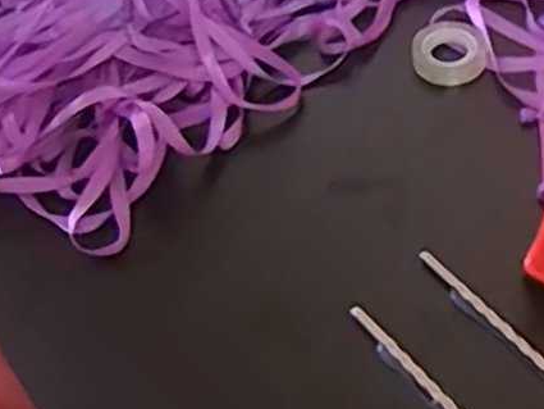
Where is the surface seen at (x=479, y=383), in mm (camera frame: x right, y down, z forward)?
(101, 86, 433)

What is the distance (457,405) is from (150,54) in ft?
1.00

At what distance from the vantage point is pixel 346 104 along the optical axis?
573mm

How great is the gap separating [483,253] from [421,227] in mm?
37

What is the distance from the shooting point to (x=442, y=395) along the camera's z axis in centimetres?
43.1

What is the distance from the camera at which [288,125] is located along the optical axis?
1.872 ft

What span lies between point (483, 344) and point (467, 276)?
1.58 inches

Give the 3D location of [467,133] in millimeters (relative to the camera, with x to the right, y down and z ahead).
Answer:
(122, -44, 537)

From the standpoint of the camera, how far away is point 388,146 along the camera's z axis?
54.1cm

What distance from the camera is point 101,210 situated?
52.9 cm

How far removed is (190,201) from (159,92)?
3.18 inches

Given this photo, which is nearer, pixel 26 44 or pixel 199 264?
pixel 199 264

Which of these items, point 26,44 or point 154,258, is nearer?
point 154,258

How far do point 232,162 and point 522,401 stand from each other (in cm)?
23.1

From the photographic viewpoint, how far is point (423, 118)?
0.56 meters

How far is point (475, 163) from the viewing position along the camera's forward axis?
0.52 metres

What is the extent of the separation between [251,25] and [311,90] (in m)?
0.07

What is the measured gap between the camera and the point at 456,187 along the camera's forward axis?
1.675 feet

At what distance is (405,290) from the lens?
47.0 centimetres

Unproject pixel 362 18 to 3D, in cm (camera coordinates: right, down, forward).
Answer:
(6.4, -13.0, 60.5)
